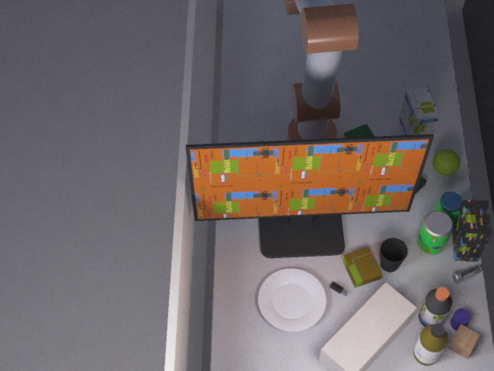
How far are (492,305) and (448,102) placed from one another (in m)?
0.797

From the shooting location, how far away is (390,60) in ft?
8.313

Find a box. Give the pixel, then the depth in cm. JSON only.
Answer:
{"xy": [362, 267], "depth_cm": 215.6}

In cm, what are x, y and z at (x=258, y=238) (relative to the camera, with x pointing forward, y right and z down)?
(223.1, 2.9, 13.9)

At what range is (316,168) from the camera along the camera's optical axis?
6.504ft

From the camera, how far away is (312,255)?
2.196 m

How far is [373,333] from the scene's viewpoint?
2005 millimetres

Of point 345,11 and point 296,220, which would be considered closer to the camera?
point 345,11

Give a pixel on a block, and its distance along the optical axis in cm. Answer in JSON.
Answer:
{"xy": [464, 342], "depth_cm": 202.8}

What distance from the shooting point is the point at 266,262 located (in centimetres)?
219.5

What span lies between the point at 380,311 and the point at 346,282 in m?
0.157

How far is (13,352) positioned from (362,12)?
1564mm

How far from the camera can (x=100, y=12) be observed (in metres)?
3.537

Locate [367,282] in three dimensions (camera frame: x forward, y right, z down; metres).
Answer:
(2.153, 0.304, 0.245)

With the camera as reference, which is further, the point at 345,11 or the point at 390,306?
the point at 390,306

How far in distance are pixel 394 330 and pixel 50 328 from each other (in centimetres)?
129.8

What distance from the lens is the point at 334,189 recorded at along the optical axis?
207.2 cm

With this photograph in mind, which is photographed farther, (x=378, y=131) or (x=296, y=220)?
(x=378, y=131)

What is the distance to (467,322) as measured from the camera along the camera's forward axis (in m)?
2.055
